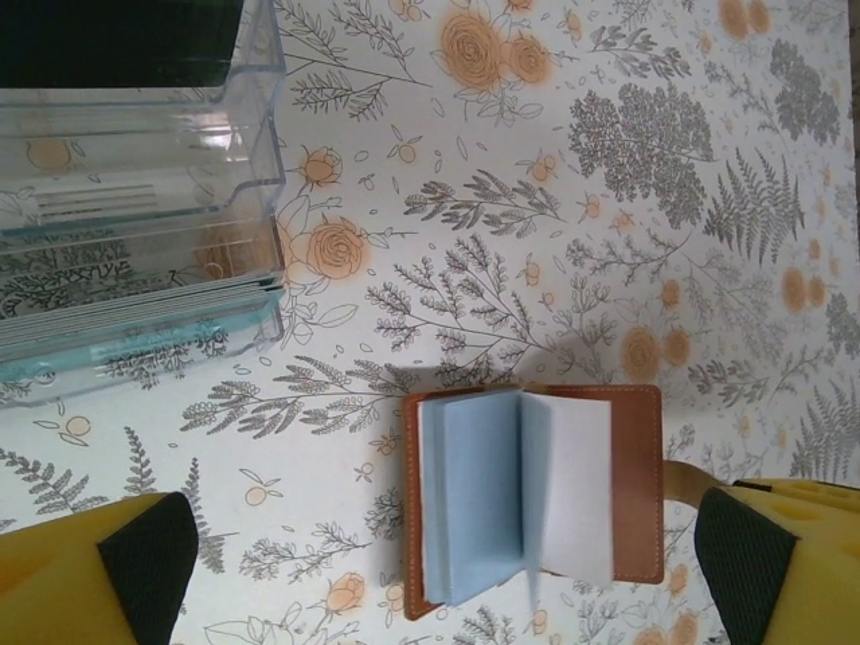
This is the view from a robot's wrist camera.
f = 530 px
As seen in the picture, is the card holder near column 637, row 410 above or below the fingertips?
Above
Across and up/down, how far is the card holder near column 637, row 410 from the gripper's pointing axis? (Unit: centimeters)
Right: 9.7cm, down: 7.9cm
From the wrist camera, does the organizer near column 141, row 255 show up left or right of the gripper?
Left
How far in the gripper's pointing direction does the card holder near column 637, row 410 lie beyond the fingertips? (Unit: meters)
Roughly 0.143m
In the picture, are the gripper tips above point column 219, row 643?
Yes
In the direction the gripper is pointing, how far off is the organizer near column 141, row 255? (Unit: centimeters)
Roughly 12.7cm
